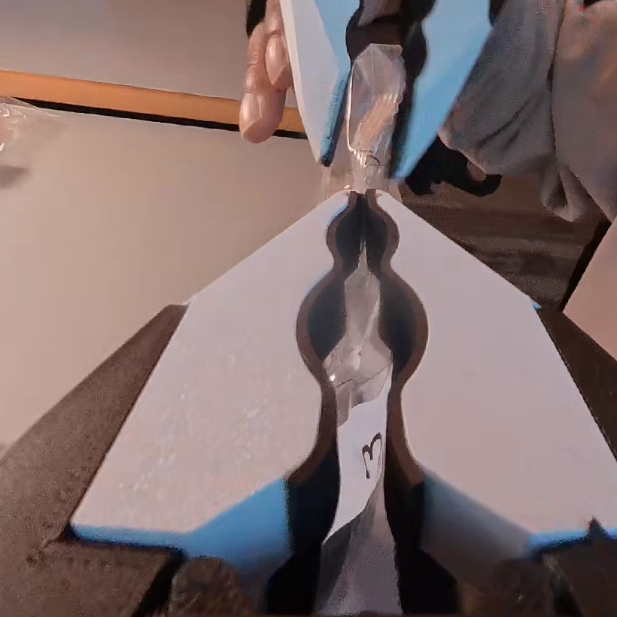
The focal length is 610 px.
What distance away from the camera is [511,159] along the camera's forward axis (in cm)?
46.2

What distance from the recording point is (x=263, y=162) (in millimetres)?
685

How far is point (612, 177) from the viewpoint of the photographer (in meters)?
0.41

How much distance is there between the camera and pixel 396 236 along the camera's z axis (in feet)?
0.37

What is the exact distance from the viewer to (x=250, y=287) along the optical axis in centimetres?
10.2

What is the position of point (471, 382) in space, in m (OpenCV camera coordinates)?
(0.023, 0.009, 0.082)

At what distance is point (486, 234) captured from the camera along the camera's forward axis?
1917 millimetres

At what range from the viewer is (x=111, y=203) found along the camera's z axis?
59.0 cm

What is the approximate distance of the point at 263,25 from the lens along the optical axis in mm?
229

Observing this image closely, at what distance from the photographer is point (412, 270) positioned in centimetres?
10.3

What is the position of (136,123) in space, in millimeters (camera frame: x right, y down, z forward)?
(-195, -221, 712)

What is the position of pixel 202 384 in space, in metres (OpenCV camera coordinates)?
(-0.014, 0.009, 0.085)
